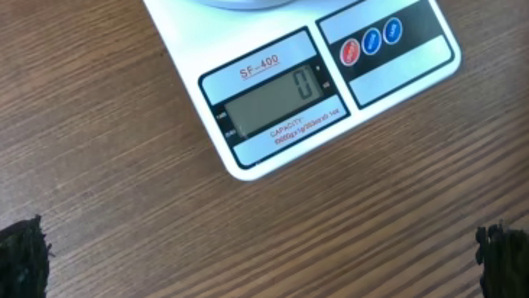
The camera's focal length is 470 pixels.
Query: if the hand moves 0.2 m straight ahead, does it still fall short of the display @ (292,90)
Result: no
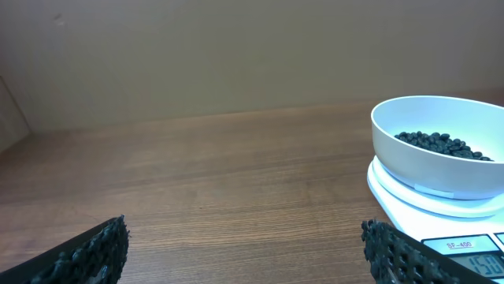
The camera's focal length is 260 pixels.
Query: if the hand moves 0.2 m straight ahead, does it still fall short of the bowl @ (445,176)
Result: no
